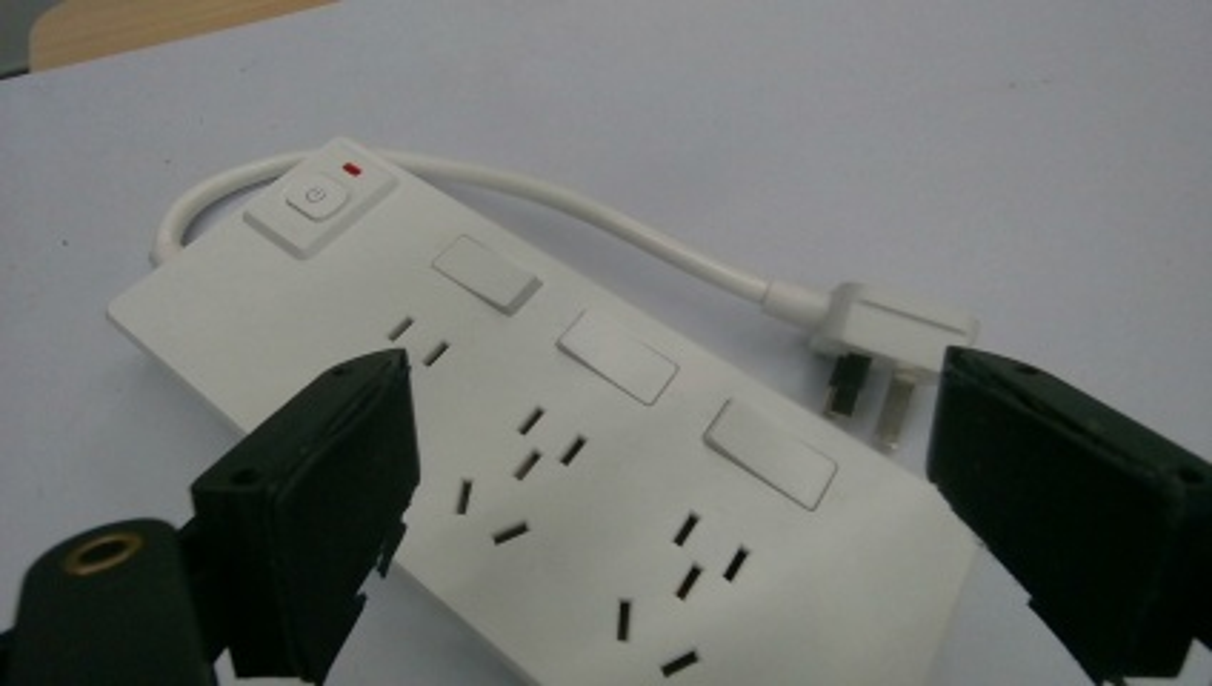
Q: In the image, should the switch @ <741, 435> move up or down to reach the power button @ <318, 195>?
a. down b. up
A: b
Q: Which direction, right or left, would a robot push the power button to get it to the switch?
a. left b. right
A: b
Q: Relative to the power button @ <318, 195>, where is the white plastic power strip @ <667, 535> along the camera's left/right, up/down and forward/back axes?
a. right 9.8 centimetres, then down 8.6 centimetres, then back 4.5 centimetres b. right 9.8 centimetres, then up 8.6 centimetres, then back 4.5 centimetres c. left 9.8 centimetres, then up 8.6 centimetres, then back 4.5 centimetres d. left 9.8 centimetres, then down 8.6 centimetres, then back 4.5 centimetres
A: a
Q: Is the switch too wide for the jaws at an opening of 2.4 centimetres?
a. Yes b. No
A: b
